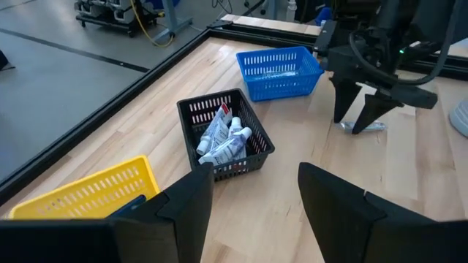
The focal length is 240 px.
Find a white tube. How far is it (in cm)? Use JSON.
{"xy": [212, 139], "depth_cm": 37.4}
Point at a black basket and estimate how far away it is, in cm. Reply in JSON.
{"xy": [199, 108], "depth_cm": 41.2}
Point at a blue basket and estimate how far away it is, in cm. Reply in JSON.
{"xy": [283, 77], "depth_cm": 43.3}
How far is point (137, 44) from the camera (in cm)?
271.0
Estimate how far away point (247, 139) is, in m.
0.398
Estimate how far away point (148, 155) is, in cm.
38.4
